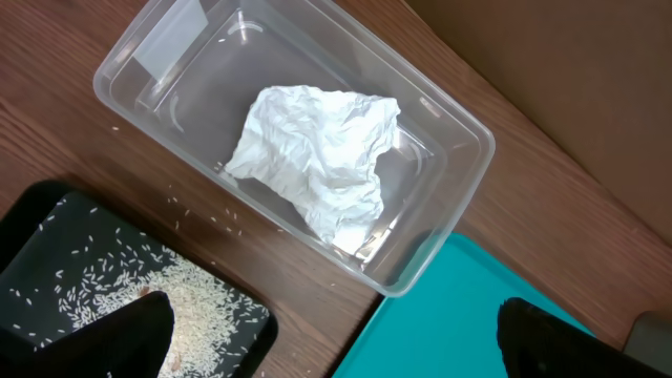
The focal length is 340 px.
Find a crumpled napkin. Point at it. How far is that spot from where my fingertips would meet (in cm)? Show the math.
Where the fingertips would meet: pixel (335, 310), depth ~ 9.5 cm
Crumpled napkin: pixel (319, 147), depth ~ 35.0 cm
Forward = object depth - fingertip depth = 35.0 - 9.5 = 25.5 cm
Right of the fingertips ~ -1.8 cm
Down from the fingertips ~ -7.7 cm
Distance = sqrt(forward**2 + right**2 + down**2) = sqrt(25.5**2 + (-1.8)**2 + (-7.7)**2) = 26.7 cm
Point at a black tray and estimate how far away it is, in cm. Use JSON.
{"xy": [30, 219], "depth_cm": 33.1}
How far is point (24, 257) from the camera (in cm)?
33.3
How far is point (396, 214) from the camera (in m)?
0.413
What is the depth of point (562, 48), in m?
0.347
